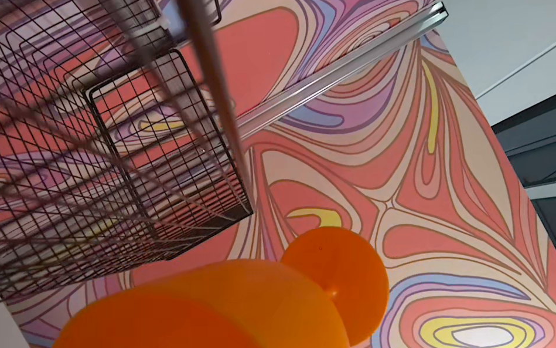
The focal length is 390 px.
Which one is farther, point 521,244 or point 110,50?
point 521,244

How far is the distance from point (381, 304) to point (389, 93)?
63.8 cm

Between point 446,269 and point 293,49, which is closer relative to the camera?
point 293,49

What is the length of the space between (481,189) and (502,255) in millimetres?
132

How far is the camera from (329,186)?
0.771 meters

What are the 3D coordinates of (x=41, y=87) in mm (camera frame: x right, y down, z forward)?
(-218, -71, 396)

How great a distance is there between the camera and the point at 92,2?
33.6 centimetres

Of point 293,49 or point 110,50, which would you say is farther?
point 293,49

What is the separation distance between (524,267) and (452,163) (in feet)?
0.806

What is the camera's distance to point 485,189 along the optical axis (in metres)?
0.764

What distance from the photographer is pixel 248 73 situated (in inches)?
24.82

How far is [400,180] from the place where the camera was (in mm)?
770

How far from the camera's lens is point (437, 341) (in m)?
0.727

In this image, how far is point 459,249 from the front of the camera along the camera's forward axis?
29.49 inches

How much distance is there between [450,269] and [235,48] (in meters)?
0.552

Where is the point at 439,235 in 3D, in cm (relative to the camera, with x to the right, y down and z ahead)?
(32.2, 11.5, 75.3)

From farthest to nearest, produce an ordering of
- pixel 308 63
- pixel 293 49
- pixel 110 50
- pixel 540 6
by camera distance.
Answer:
pixel 540 6 > pixel 308 63 > pixel 293 49 > pixel 110 50

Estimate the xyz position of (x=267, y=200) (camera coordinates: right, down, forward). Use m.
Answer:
(-0.018, 0.052, 0.768)

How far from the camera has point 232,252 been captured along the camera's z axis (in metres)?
0.754

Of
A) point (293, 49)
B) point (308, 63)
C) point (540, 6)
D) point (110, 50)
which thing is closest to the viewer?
point (110, 50)

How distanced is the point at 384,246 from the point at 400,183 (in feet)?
0.396

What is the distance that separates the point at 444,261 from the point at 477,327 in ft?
0.465

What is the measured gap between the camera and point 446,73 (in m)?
0.802
